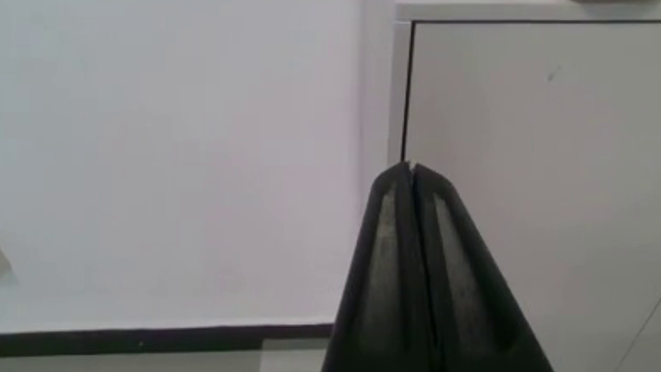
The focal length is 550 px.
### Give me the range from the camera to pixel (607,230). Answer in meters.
Around 0.451 m

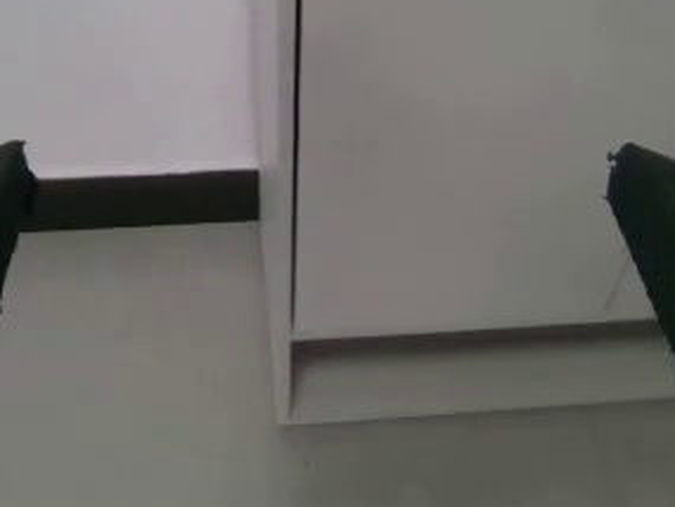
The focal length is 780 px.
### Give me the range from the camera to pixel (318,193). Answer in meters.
Around 0.520 m

